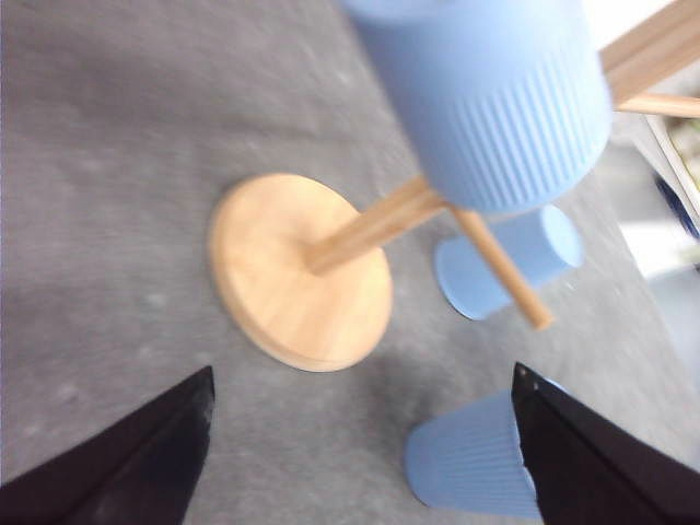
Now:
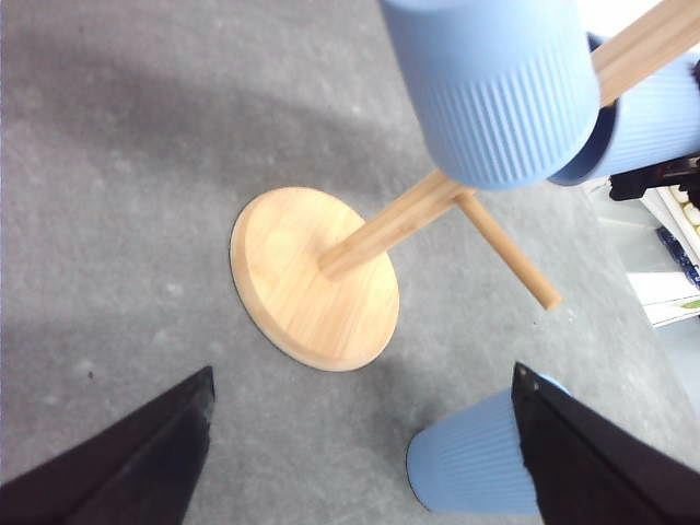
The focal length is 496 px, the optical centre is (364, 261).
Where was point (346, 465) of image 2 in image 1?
[342, 468]
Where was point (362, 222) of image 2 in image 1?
[352, 212]
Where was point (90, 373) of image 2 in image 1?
[72, 397]
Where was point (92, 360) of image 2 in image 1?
[73, 384]
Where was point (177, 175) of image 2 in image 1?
[152, 171]
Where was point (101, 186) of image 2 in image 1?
[67, 191]
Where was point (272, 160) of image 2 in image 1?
[254, 145]
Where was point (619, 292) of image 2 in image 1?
[617, 258]
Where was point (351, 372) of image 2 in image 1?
[343, 371]
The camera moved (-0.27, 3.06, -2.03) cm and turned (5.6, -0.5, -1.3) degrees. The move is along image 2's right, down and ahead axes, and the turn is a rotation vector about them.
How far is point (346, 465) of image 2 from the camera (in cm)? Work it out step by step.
Match in image 1: (342, 468)
Lens distortion: small
Corrected for the turn = (342, 468) rotated by (-5.6, 0.5, 1.3) degrees = (340, 527)
Shift in y = 527 − 465 = 62 px
Pixels from centre = 527 − 261 = 266 px
Depth = (focal length × move down − pixels from centre × move ahead) / shift = (496 × 3.06 − 266 × (-2.03)) / 62 = (1517.76 − (-539.98)) / 62 = 2057.74 / 62 = 33.2 cm
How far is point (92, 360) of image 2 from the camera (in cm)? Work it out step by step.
Match in image 1: (73, 384)
Lens distortion: small
Corrected for the turn = (73, 384) rotated by (-5.6, 0.5, 1.3) degrees = (67, 429)
Shift in y = 429 − 360 = 69 px
Pixels from centre = 429 − 261 = 168 px
Depth = (focal length × move down − pixels from centre × move ahead) / shift = (496 × 3.06 − 168 × (-2.03)) / 69 = (1517.76 − (-341.04)) / 69 = 1858.8 / 69 = 26.9 cm
